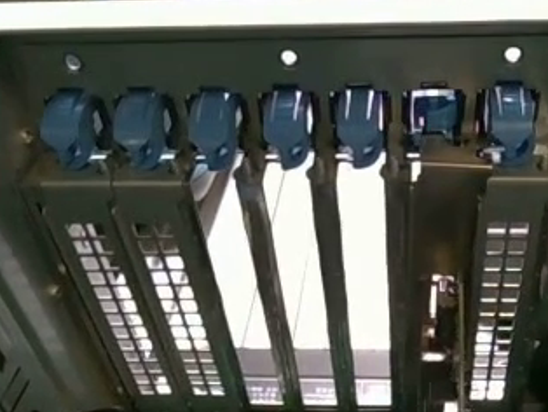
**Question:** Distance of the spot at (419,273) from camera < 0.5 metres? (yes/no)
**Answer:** Yes.

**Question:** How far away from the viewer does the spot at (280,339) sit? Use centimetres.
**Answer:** ~23.3 centimetres.

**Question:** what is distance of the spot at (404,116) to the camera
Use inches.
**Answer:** ~7.4 inches.

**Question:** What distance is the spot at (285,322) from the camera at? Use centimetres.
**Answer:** ~22.7 centimetres.

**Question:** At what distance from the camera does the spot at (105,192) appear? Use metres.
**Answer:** ~0.202 metres.

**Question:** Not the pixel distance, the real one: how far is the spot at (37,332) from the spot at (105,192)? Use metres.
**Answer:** ~0.049 metres.

